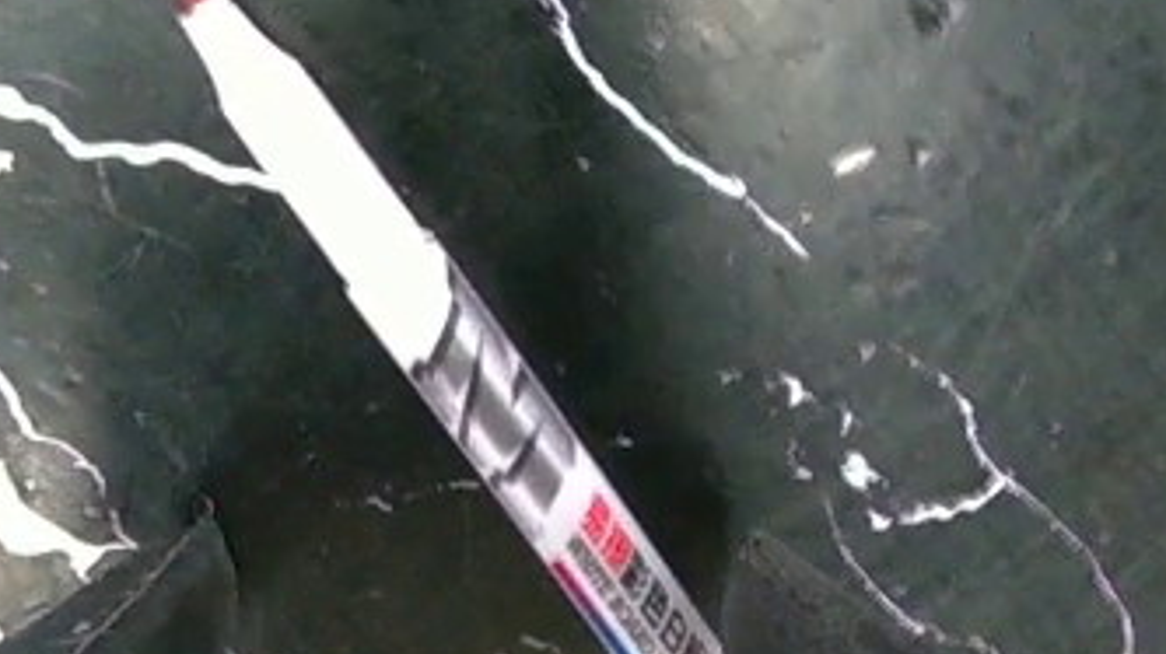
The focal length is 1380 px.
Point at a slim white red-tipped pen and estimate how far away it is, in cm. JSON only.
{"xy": [435, 361], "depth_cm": 13.3}
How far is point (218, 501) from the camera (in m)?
0.146
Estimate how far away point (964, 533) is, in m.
0.157
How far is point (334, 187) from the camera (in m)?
0.131
